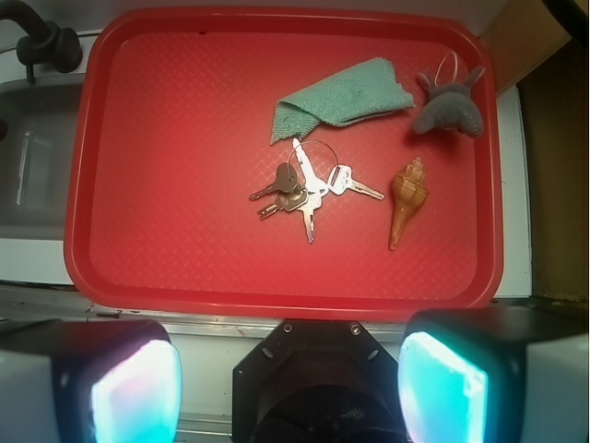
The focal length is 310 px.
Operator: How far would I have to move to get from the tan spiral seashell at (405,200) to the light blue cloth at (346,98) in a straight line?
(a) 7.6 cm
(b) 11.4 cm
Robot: (b)
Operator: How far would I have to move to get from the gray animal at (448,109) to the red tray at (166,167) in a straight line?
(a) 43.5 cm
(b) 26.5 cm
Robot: (b)
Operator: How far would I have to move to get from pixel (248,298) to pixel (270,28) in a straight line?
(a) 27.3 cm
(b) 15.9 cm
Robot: (a)
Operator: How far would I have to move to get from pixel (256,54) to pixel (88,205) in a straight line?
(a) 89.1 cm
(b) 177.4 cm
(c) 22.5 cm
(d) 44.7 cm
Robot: (c)
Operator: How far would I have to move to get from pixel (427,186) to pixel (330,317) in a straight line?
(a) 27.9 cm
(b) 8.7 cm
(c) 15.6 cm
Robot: (c)
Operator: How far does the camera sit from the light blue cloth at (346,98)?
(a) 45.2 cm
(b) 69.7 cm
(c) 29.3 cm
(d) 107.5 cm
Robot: (c)
